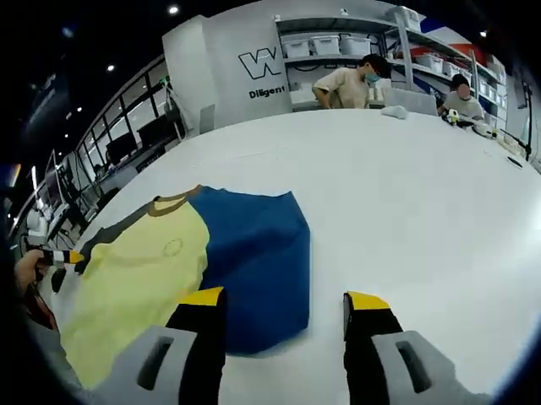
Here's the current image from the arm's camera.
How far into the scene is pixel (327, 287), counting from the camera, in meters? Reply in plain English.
The estimated depth of pixel (327, 287) from the camera is 0.132 m.
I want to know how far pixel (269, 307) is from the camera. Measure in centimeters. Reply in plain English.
From the lens, pixel (269, 307) is about 11.8 cm away.
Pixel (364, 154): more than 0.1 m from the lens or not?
Yes.
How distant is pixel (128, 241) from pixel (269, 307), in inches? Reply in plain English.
The distance of pixel (269, 307) from pixel (128, 241) is about 11.2 in.
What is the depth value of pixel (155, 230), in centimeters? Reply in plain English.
Measured from the camera, pixel (155, 230) is 23.6 cm away.
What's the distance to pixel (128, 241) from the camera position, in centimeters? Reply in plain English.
The camera is separated from pixel (128, 241) by 22.8 cm.
